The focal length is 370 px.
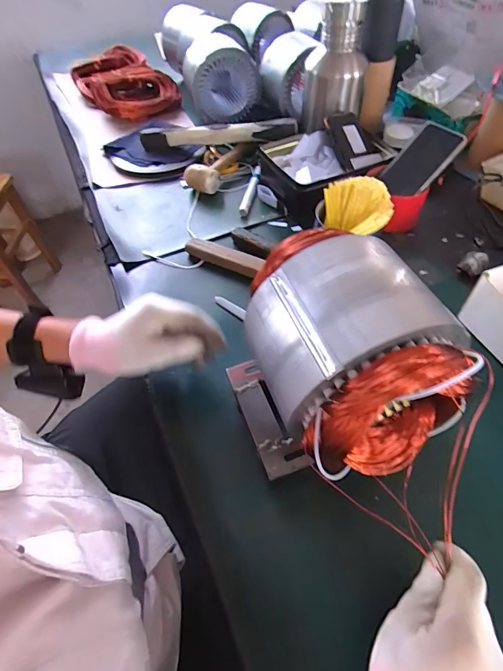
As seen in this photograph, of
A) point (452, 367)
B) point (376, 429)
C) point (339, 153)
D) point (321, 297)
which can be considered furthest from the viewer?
point (339, 153)

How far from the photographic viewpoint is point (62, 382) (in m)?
0.417

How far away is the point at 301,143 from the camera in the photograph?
0.676 metres

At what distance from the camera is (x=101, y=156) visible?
2.616ft

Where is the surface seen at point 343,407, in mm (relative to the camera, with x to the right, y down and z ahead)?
(60, 47, 239)

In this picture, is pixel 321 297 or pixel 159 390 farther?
pixel 159 390

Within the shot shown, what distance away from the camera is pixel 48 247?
173.7 cm

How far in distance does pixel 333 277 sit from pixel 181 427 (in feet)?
0.971

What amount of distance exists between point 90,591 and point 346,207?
0.517 meters

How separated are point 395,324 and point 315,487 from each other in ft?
0.958

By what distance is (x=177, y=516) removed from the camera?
0.470m

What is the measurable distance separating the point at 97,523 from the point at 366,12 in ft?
2.751

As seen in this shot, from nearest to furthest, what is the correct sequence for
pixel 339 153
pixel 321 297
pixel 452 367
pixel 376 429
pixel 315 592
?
pixel 452 367 → pixel 321 297 → pixel 376 429 → pixel 315 592 → pixel 339 153

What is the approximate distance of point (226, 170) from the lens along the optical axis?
71.2 cm

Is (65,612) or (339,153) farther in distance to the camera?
(339,153)

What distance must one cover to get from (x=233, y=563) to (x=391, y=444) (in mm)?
255

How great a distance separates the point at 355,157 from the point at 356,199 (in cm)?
19.6

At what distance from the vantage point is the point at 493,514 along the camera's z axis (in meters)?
0.395

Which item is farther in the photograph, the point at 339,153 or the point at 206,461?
the point at 339,153

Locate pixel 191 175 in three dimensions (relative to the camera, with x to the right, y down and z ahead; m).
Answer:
(-0.110, -0.294, 0.676)

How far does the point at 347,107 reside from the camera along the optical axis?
2.293 ft

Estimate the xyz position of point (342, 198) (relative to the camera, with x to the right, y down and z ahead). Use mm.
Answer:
(133, -200, 531)

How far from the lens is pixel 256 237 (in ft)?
1.939
